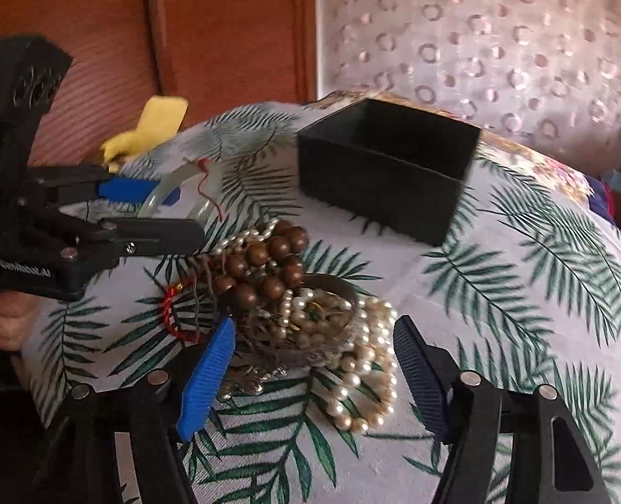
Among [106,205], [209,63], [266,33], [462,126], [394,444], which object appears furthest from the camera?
[266,33]

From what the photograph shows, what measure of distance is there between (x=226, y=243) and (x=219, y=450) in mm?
122

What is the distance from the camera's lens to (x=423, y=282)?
0.171 metres

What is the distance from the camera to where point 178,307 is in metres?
0.165

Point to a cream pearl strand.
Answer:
[362, 381]

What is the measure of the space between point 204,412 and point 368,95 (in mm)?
1468

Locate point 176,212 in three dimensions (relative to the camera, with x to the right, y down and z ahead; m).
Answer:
(-0.120, -0.035, 0.235)

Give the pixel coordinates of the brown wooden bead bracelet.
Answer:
(268,260)

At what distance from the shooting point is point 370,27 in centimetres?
156.3

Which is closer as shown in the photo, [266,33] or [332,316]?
[332,316]

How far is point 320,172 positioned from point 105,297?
189 millimetres

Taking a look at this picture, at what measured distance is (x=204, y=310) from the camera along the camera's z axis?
164 mm

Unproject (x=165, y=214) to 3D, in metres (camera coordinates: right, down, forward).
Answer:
(-0.132, -0.034, 0.235)

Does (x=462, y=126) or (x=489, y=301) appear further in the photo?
(x=462, y=126)

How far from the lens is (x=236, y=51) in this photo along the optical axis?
33.57 inches

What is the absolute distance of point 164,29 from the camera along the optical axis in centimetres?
57.7

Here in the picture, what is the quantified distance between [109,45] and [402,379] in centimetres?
96.7

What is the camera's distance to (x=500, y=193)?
0.785 feet

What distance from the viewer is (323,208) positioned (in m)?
0.226
